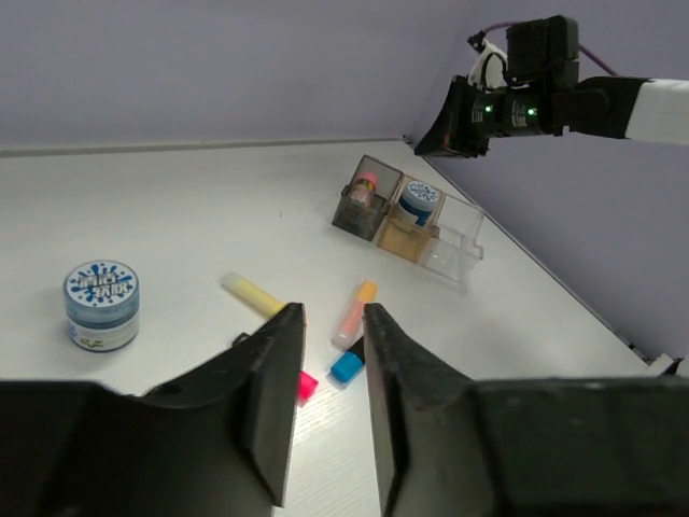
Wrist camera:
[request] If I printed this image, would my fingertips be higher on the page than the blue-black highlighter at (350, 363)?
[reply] Yes.
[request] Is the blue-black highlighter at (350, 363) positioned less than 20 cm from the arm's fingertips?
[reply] No
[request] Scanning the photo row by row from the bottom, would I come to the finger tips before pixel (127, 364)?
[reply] No.
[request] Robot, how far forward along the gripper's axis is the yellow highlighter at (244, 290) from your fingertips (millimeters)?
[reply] The forward offset of the yellow highlighter at (244, 290) from the gripper's fingertips along the approach axis is 223 mm.
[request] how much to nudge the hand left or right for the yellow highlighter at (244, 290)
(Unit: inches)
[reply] With respect to the gripper tips, the lateral displacement of the yellow highlighter at (244, 290) is 4.7 in left.
